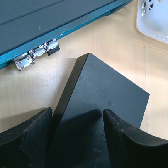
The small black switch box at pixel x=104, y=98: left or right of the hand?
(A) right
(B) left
(A)

